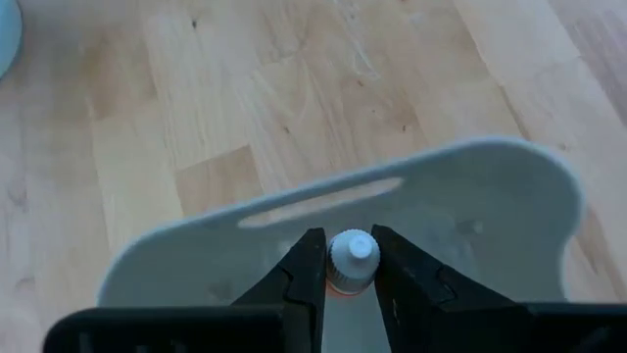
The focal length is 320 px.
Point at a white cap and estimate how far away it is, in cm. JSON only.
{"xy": [343, 272], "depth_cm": 8.5}
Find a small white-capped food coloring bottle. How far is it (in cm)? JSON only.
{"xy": [353, 249], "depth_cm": 8.5}
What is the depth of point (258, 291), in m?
0.06
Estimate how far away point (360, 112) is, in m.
0.17
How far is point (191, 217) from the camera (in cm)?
17.0
